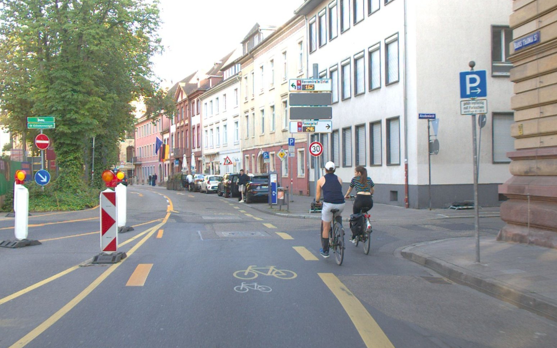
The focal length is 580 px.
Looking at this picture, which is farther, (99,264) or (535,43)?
(535,43)

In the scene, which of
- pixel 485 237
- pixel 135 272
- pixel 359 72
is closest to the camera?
pixel 135 272

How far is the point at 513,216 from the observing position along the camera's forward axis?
39.0ft

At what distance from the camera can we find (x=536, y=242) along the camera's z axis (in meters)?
11.0

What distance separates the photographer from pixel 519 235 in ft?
38.0

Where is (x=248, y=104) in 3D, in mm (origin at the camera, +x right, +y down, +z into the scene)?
(-2765, -5974, 52543)

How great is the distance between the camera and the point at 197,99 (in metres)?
70.7

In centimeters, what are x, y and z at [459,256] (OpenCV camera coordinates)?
(308, 134, 995)

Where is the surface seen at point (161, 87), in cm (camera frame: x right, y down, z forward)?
(-798, -564, 3937)

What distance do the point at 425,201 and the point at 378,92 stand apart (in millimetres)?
6038

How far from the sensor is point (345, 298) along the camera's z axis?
7.36 meters

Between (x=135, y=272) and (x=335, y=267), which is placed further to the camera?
(x=335, y=267)

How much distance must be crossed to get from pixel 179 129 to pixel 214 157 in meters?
17.1

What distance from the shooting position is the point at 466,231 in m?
15.7

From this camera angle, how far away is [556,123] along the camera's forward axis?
1067cm

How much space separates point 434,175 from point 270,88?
928 inches

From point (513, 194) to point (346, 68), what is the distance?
20.6 meters

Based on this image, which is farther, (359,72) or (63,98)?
(359,72)

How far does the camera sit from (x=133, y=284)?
8209mm

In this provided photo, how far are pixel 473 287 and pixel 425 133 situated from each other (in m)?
16.2

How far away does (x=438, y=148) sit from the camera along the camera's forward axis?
23140 millimetres

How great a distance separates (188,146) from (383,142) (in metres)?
51.8

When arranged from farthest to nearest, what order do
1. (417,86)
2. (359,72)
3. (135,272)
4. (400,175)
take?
(359,72) > (400,175) > (417,86) > (135,272)
